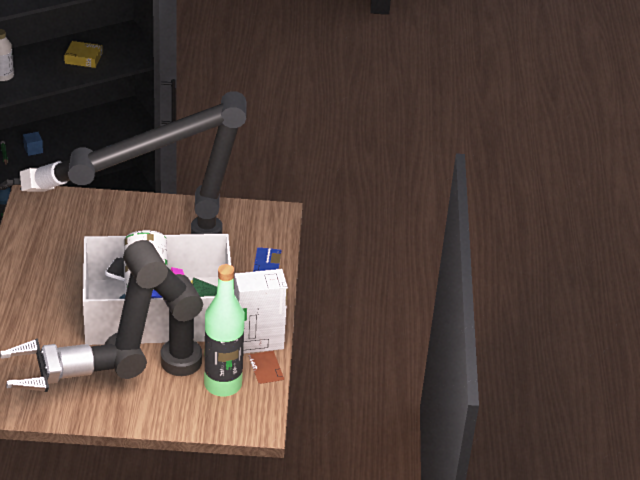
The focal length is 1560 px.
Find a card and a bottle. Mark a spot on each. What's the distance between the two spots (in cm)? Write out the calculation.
Card: at (267, 259), depth ≈ 341.4 cm
Bottle: at (224, 338), depth ≈ 298.8 cm
Difference in the image plane ≈ 16.1 cm
Depth difference = 341.4 − 298.8 = 42.6 cm
Distance = √(difference in the image plane² + depth difference²) = √(16.1² + 42.6²) = 45.5 cm
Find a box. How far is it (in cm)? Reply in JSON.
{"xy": [262, 309], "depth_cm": 311.7}
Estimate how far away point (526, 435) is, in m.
3.948
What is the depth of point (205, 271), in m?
3.343
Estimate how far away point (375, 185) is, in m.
4.700
